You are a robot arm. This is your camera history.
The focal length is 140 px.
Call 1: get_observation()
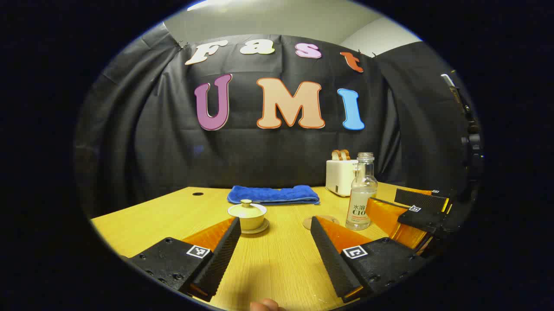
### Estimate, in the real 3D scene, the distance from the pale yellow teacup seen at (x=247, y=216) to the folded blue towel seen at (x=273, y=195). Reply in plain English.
Looks like 23.3 cm.

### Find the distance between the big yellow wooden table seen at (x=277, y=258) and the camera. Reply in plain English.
Estimated at 17.2 cm.

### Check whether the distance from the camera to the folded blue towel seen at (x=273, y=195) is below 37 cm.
no

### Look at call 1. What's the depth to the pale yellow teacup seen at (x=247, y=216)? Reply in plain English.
Its depth is about 24.2 cm.

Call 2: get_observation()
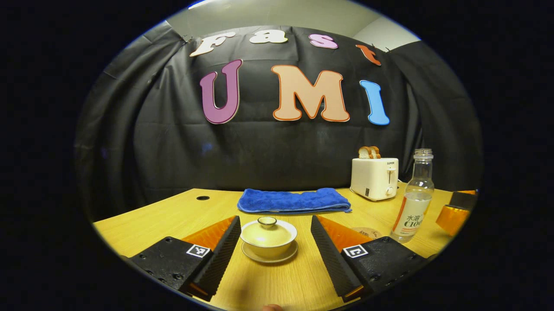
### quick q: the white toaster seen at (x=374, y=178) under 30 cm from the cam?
no

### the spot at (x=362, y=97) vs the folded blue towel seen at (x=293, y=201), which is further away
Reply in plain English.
Probably the spot at (x=362, y=97).

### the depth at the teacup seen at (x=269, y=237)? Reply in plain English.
I'd estimate 15.4 cm.

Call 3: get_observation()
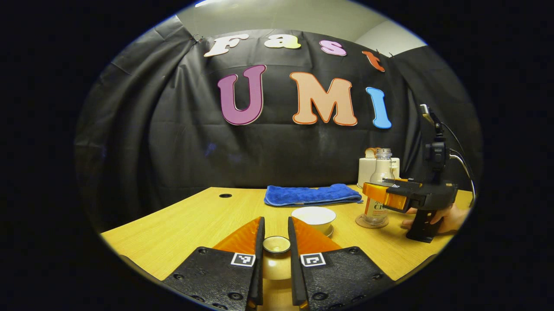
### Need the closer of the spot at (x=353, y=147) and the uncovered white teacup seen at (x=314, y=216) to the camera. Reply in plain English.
Pretty sure it's the uncovered white teacup seen at (x=314, y=216).

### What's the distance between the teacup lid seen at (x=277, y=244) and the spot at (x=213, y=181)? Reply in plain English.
63.7 cm or so.

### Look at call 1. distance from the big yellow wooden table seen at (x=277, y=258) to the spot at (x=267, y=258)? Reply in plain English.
1.7 cm or so.

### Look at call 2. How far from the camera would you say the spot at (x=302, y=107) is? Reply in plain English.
It's about 52.3 cm away.

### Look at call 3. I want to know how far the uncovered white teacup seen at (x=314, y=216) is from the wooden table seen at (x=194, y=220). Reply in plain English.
About 28.2 cm.

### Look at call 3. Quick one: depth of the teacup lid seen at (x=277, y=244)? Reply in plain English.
Around 8.8 cm.

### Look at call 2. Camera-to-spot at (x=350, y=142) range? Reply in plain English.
Looks like 55.3 cm.

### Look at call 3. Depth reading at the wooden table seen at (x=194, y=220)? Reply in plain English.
I'd say 26.6 cm.

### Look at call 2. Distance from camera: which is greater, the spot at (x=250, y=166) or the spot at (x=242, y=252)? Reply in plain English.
The spot at (x=250, y=166) lies farther out.

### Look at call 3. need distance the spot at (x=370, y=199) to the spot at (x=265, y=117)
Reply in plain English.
Just about 53.1 cm.

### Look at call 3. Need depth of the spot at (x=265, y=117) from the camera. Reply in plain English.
Roughly 59.0 cm.

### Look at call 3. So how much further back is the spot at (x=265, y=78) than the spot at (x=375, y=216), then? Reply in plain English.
by 33.7 cm

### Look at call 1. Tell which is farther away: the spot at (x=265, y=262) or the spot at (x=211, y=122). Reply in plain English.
Looks like the spot at (x=211, y=122).

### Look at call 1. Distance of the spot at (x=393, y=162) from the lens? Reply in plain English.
66.2 cm, roughly.

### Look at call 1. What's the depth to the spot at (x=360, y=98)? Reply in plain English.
Roughly 66.4 cm.

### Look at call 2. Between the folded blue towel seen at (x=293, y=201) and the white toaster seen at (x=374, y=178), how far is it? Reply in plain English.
Straight line: 27.3 cm.

